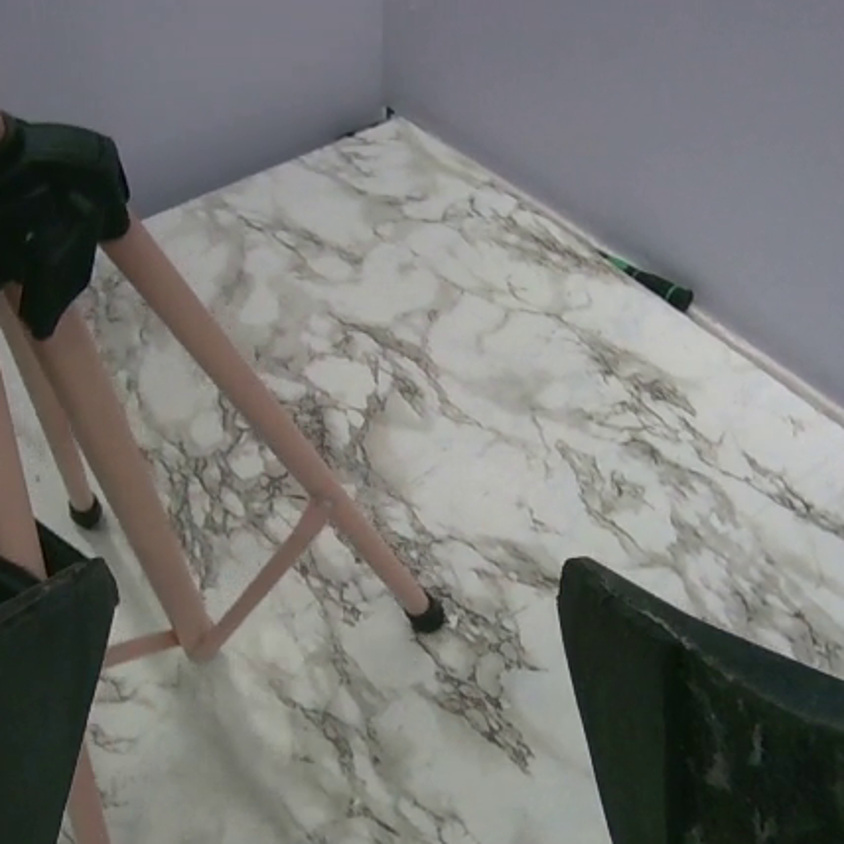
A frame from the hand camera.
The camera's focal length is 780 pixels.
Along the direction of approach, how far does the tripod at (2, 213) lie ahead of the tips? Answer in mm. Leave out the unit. 92
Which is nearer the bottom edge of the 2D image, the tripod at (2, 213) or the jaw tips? the jaw tips
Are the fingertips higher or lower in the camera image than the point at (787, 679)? higher
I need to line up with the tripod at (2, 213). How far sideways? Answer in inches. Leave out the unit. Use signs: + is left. 3.3
